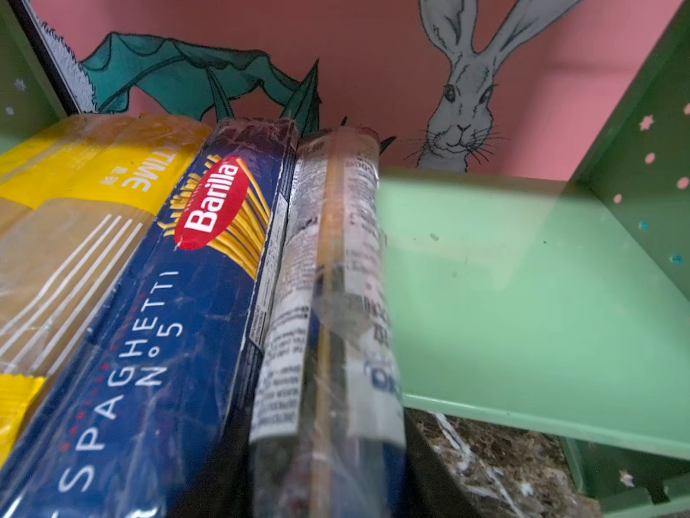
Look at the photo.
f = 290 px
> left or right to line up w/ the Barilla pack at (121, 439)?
Left.
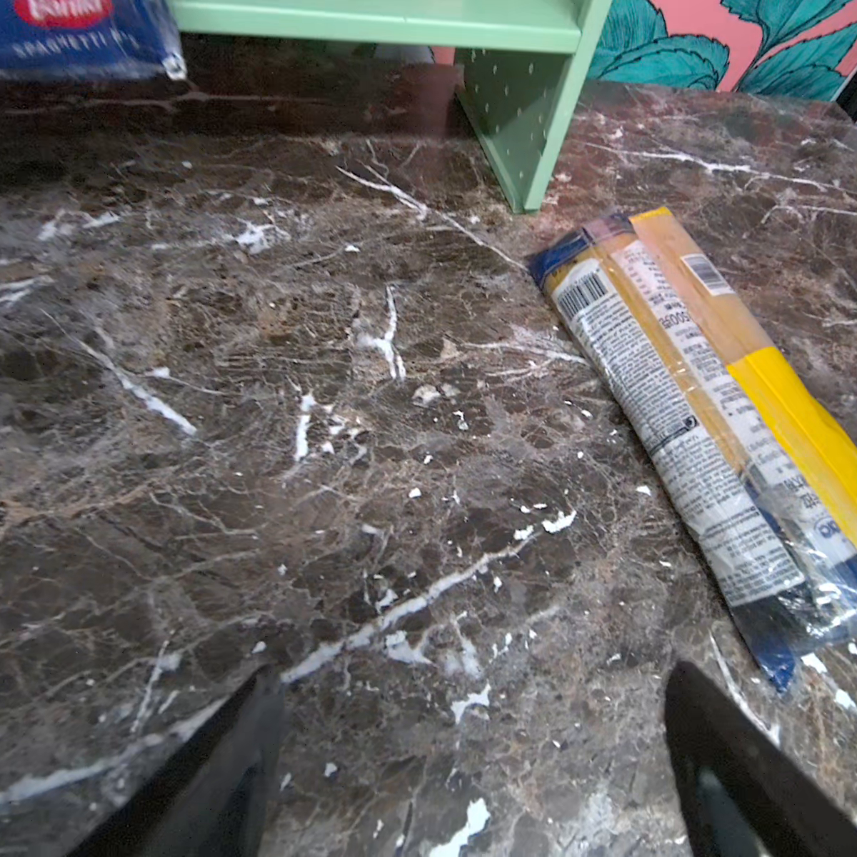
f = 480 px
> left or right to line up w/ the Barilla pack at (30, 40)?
Left.
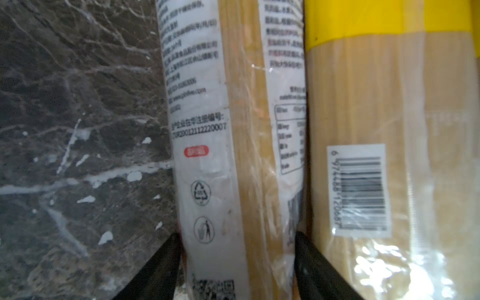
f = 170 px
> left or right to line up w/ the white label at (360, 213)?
Right.
